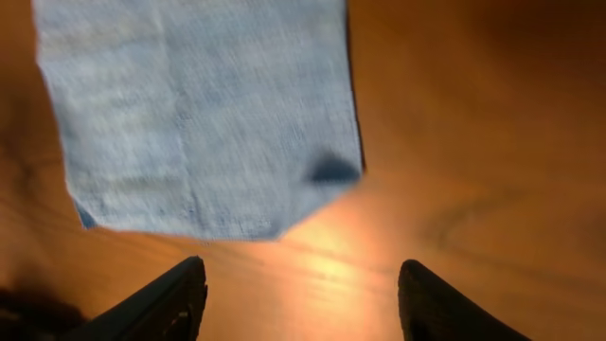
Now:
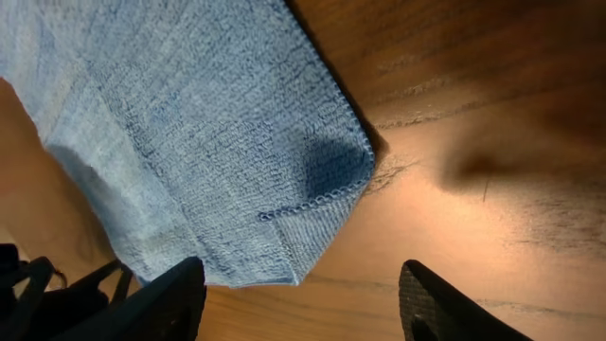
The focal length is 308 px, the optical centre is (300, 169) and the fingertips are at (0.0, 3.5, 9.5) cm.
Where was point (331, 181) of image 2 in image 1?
[328, 180]
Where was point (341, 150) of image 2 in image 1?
[345, 167]
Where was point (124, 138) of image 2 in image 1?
[166, 98]
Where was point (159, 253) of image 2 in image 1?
[136, 197]
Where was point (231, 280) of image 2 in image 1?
[203, 234]
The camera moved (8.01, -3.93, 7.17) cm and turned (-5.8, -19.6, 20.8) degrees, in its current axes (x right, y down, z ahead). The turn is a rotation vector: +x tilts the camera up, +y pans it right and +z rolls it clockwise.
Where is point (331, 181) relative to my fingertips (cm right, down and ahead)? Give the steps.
Match in image 1: (328, 180)
Lens distortion: small
Corrected for the turn = (328, 180) rotated by (5.8, 19.6, -20.8) degrees = (437, 117)
Shift in x = 437 - 331 = 106 px
Pixels from centre = 437 - 300 = 137 px
Depth = (focal length × move right - pixels from centre × move ahead) / shift = (308 × 8.01 - 137 × 7.17) / 106 = (2467.08 - 982.29) / 106 = 1484.79 / 106 = 14.0 cm
Right of the camera = (x - centre x) × depth / focal length = (331 - 300) × 14.0 / 308 = 1.4 cm
Down from the camera = (y - centre y) × depth / focal length = (181 - 169) × 14.0 / 308 = 0.5 cm
From the fingertips = (right, down, depth) - fingertips = (1.4, 0.5, 14.0) - (0.0, 3.5, 9.5) = (1.4, -3.0, 4.5) cm
Between the fingers? no
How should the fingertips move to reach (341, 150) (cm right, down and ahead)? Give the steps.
Match in image 1: (345, 167)
Lens distortion: small
Corrected for the turn = (345, 167) rotated by (5.8, 19.6, -20.8) degrees = (451, 95)
Shift in x = 451 - 341 = 110 px
Pixels from centre = 451 - 300 = 151 px
Depth = (focal length × move right - pixels from centre × move ahead) / shift = (308 × 8.01 - 151 × 7.17) / 110 = (2467.08 - 1082.67) / 110 = 1384.41 / 110 = 12.6 cm
Right of the camera = (x - centre x) × depth / focal length = (341 - 300) × 12.6 / 308 = 1.7 cm
Down from the camera = (y - centre y) × depth / focal length = (150 - 169) × 12.6 / 308 = -0.8 cm
From the fingertips = (right, down, depth) - fingertips = (1.7, -0.8, 12.6) - (0.0, 3.5, 9.5) = (1.7, -4.3, 3.1) cm
Between the fingers? no
